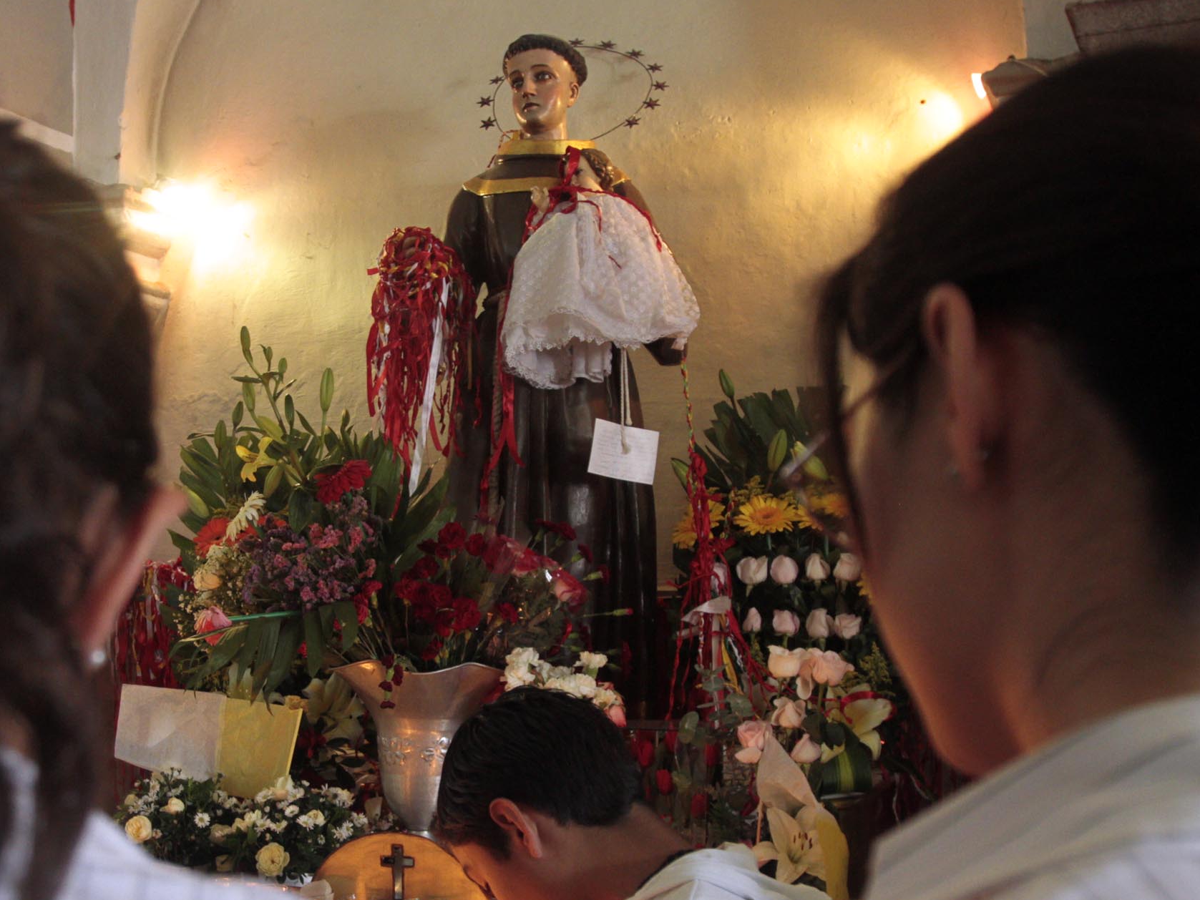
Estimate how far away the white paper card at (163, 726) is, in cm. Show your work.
Edges: (117, 724), (219, 735)
Real size ≈ 21.5 cm
Apparent size = √((219 - 117)² + (735 - 724)²) = 103 px
Focal length ≈ 1560 px
Distance = focal length · real size / apparent size = 1560 · 21.5 / 103 = 325.6 cm
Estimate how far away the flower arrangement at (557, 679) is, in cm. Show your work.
Edges: (504, 669), (625, 709)
Real size ≈ 25.4 cm
Apparent size = √((625 - 504)² + (709 - 669)²) = 127 px
Distance = focal length · real size / apparent size = 1560 · 25.4 / 127 = 312.0 cm
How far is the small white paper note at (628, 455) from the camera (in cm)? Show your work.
Edges: (591, 444), (657, 457)
Real size ≈ 16.7 cm
Apparent size = √((657 - 591)² + (457 - 444)²) = 67 px
Distance = focal length · real size / apparent size = 1560 · 16.7 / 67 = 388.8 cm
